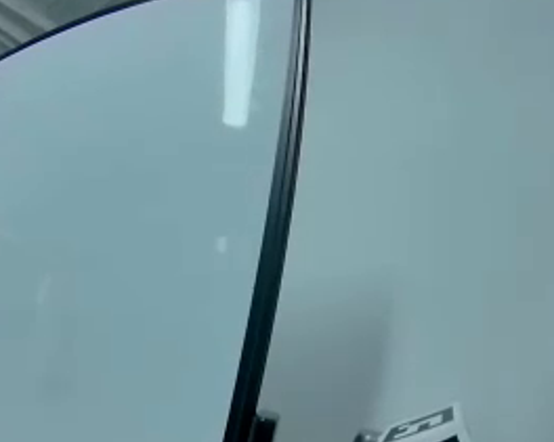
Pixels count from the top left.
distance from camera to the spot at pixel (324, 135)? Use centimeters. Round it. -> 91 cm.
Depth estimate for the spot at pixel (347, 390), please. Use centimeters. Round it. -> 62 cm.
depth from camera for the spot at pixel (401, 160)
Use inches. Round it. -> 31 in.
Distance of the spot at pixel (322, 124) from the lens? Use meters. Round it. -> 0.93 m.
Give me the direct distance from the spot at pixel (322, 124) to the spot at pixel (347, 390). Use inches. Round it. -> 27 in.
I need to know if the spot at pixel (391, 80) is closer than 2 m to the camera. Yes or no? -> Yes.
